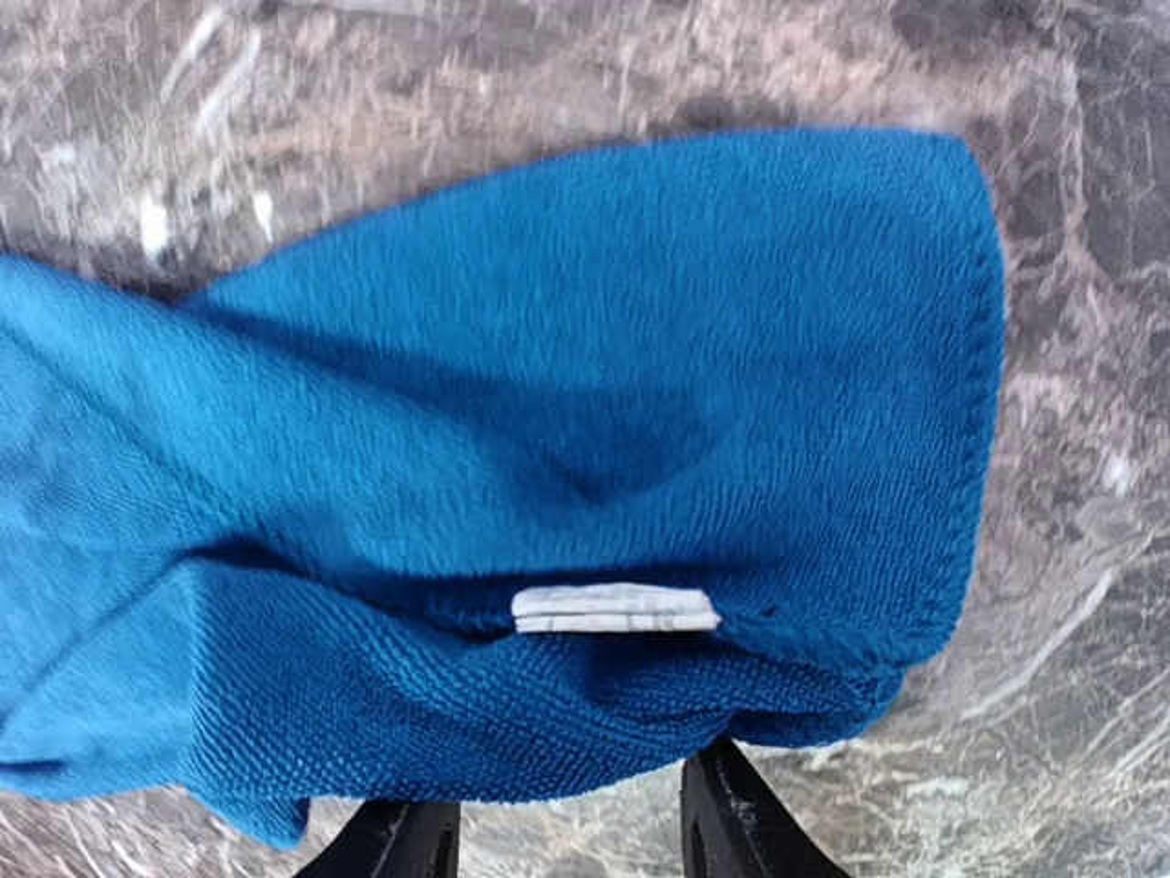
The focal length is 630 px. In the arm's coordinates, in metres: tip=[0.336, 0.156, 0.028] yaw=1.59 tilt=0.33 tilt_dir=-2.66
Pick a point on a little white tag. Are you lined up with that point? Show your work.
Little white tag: at (618, 608)
Spot straight below the gripper: (570, 758)
Gap right in the picture ≈ 0.007 m
Gap up in the picture ≈ 0.028 m
Picture right, in the arm's axes = (cos(yaw), sin(yaw)) = (cos(1.59), sin(1.59)) = (-0.019, 1.000)
Picture up, in the arm's axes = (-sin(yaw), cos(yaw)) = (-1.000, -0.019)
Move = gap right × picture right + gap up × picture up = 0.007 × (-0.019, 1.000) + 0.028 × (-1.000, -0.019) = (-0.028, 0.006) m
Goal = tip + move = (0.336, 0.156) + (-0.028, 0.006) = (0.308, 0.162) m
Length of the move = √((-0.028)² + 0.006²) = 0.029 m
Lined up (within 0.02 m)? 0.029 ≥ 0.02, so no
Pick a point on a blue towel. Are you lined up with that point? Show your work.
Blue towel: at (684, 364)
Spot straight below the gripper: (570, 758)
Gap right in the picture ≈ 0.015 m
Gap up in the picture ≈ 0.063 m
Picture right, in the arm's axes = (cos(yaw), sin(yaw)) = (cos(1.59), sin(1.59)) = (-0.019, 1.000)
Picture up, in the arm's axes = (-sin(yaw), cos(yaw)) = (-1.000, -0.019)
Move = gap right × picture right + gap up × picture up = 0.015 × (-0.019, 1.000) + 0.063 × (-1.000, -0.019) = (-0.063, 0.014) m
Goal = tip + move = (0.336, 0.156) + (-0.063, 0.014) = (0.273, 0.170) m
Length of the move = √((-0.063)² + 0.014²) = 0.065 m
Lined up (within 0.02 m)? 0.065 ≥ 0.02, so no
